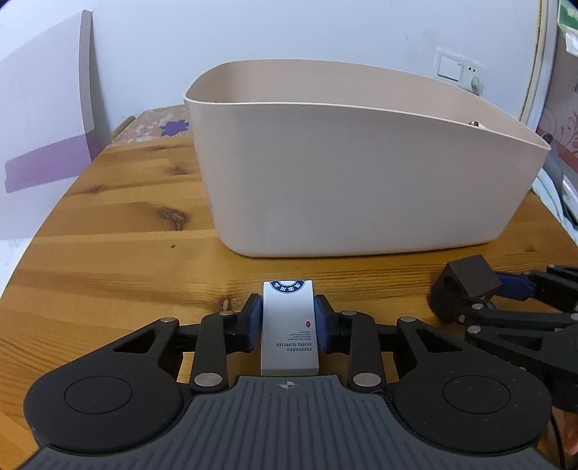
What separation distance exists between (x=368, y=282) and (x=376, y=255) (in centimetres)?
2.9

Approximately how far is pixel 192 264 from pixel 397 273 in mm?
159

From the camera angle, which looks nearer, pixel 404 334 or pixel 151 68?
pixel 404 334

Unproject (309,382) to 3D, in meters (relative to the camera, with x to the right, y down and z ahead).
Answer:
(0.005, 0.037, 0.061)

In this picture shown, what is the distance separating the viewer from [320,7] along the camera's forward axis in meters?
0.398

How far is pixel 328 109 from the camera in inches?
4.33

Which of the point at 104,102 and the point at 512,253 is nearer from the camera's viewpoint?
the point at 512,253

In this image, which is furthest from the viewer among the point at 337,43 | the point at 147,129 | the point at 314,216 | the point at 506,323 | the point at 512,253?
the point at 337,43

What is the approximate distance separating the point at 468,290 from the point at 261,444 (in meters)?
0.153

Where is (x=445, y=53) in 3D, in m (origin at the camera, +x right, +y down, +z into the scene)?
(0.381, -0.444, 0.455)

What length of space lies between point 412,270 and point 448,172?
0.088 meters

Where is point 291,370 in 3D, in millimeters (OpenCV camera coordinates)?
(2, 64, 118)

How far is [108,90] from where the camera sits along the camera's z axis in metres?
0.454

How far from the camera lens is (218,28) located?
41.2 centimetres

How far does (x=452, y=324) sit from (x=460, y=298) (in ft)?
0.106

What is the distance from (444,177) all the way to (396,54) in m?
0.521

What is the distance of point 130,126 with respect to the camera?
17.16 inches

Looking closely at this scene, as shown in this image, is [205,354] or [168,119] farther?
[168,119]

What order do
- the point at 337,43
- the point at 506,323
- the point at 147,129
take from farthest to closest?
1. the point at 337,43
2. the point at 147,129
3. the point at 506,323

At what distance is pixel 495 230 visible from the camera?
0.194 m

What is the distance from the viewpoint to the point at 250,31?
0.427 m

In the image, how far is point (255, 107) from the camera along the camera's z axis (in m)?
0.109

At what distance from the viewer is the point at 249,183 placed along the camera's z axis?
144mm
